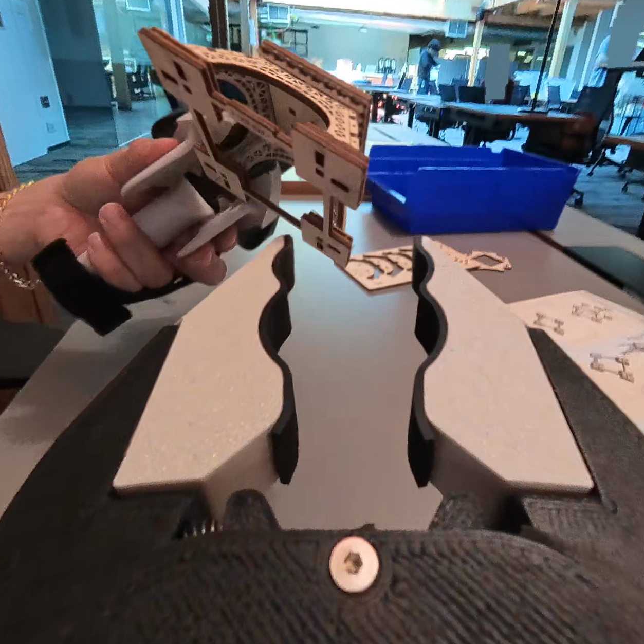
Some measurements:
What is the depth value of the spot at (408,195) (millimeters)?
560
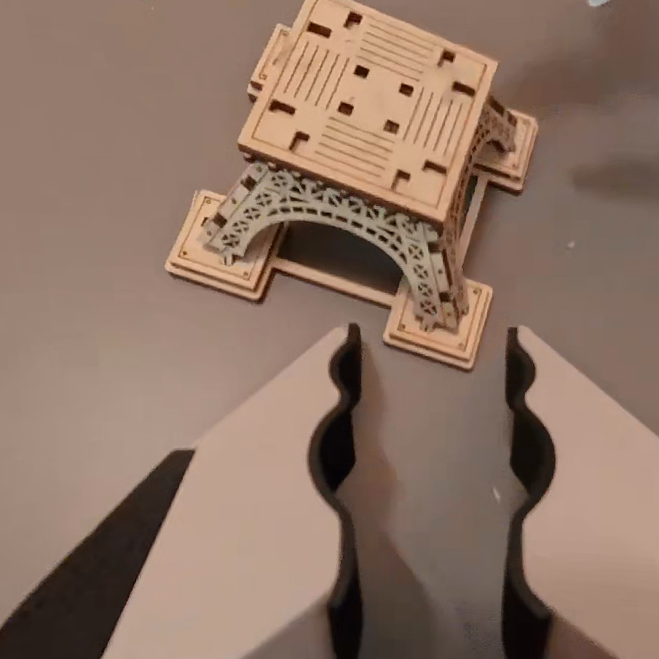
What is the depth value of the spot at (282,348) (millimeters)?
160
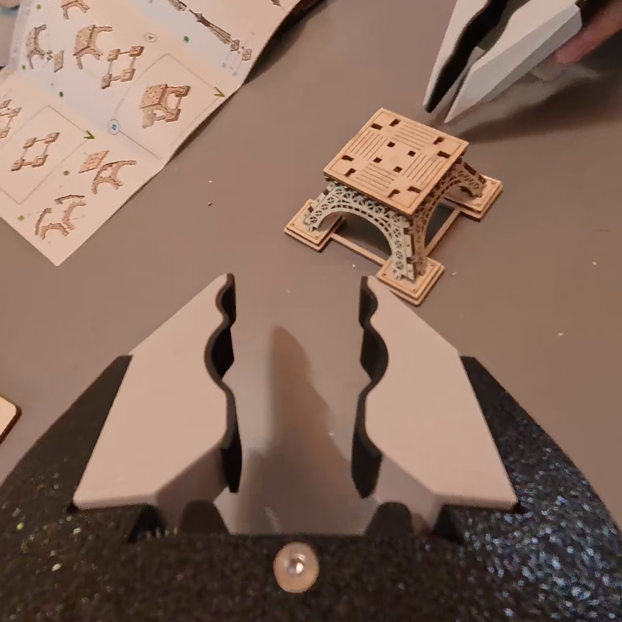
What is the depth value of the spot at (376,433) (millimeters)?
74
